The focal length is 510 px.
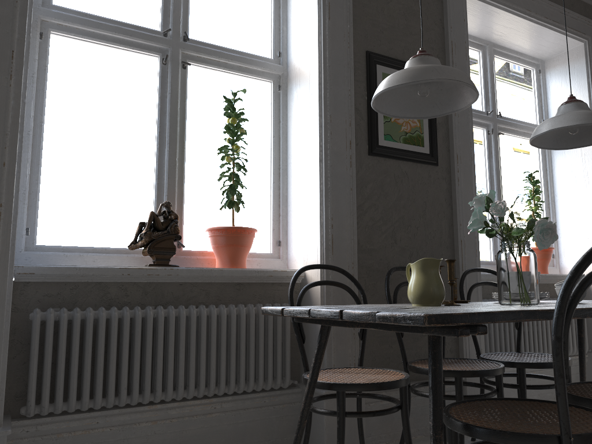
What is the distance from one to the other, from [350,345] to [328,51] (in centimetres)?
157

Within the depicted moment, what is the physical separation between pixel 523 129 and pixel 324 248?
2.45 meters

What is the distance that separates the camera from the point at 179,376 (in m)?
2.30

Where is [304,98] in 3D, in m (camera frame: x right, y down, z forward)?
(-0.08, -0.69, 2.88)

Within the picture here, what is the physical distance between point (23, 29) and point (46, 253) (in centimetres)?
95

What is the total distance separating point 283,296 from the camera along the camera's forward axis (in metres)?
2.73

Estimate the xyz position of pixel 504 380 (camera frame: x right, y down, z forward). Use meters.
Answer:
(1.26, 1.08, 3.47)

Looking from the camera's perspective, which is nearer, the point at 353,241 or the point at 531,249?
the point at 531,249

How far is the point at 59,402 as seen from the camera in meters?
2.04

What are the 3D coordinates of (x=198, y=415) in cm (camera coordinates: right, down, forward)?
(-56, 90, 239)

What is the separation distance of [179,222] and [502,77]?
8778 millimetres

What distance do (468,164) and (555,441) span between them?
7.43 feet

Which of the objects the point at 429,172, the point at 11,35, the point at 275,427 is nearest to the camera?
the point at 11,35

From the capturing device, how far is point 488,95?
4.06 m

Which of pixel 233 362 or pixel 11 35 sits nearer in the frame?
pixel 11 35

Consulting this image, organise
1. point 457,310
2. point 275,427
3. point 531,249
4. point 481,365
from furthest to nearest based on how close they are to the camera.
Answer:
point 275,427
point 481,365
point 531,249
point 457,310

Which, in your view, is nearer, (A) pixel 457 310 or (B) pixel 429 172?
(A) pixel 457 310

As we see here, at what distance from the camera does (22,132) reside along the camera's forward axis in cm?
199

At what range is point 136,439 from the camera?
2256 millimetres

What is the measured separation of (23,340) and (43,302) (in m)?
0.16

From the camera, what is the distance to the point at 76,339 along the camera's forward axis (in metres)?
2.10

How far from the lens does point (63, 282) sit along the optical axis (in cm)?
220

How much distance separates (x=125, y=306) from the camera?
2316 mm
